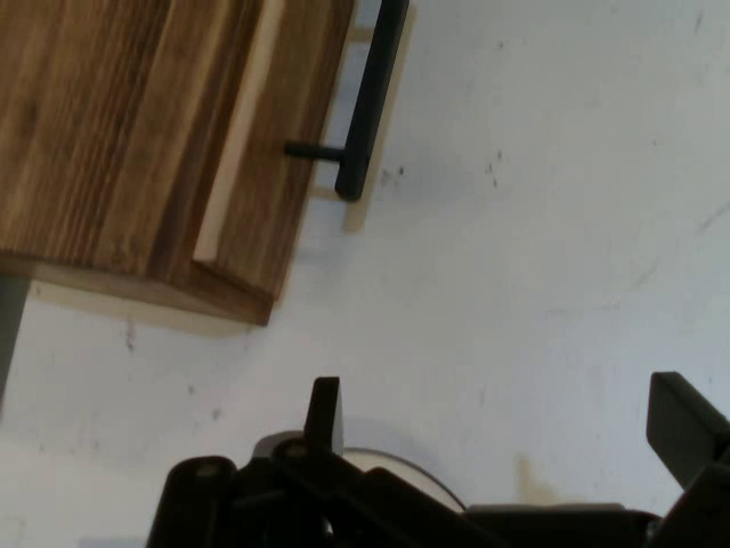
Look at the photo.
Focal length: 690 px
[request] what's the gap in depth from the point at (590, 429) to the point at (19, 476)
[mm]
[reply] Around 94 mm.
[request] I need to know if the point at (646, 322) is closer than 200 mm to the camera.
[reply] No.
[request] Where in the image can you see the box?
[reply] (138, 127)
